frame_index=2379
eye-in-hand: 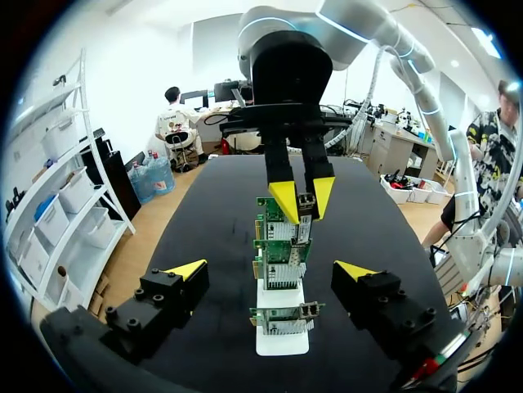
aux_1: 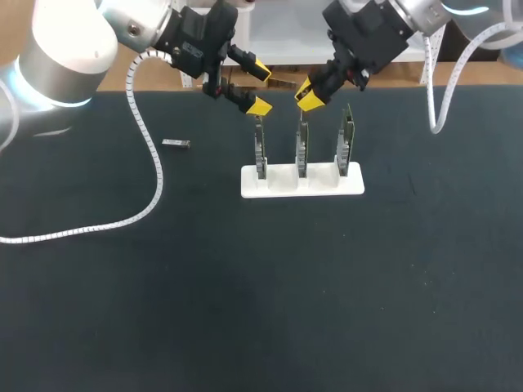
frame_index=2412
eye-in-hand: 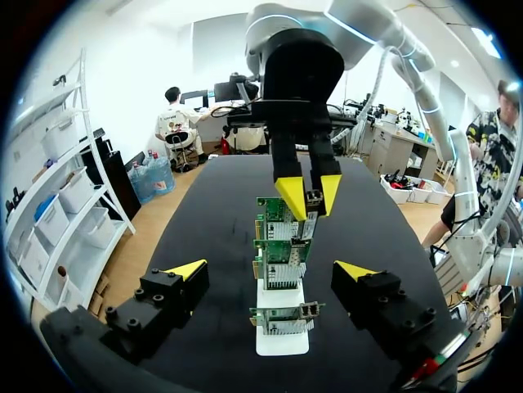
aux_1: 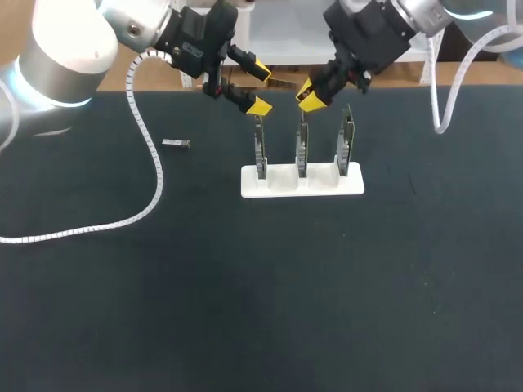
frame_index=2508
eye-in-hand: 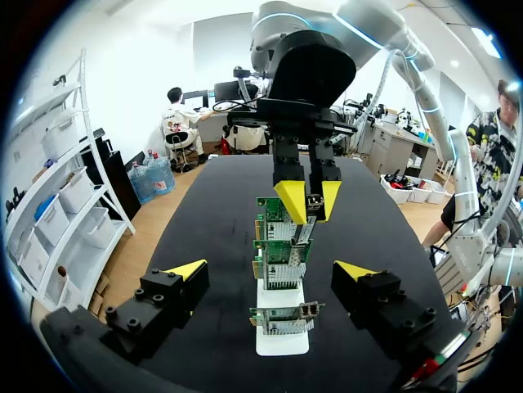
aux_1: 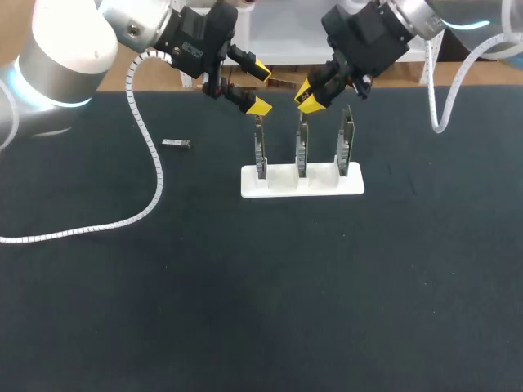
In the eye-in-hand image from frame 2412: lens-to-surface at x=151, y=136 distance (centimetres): 196.7
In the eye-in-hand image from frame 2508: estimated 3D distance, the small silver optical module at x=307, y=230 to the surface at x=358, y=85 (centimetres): 327.0
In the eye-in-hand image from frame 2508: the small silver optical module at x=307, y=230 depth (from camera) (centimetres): 16.1
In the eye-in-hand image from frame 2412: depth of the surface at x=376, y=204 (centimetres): 46.5
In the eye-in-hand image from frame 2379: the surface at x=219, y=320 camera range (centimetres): 22.6
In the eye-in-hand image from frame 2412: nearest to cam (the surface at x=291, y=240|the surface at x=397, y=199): surface at x=291, y=240
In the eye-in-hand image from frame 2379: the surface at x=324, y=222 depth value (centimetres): 41.2
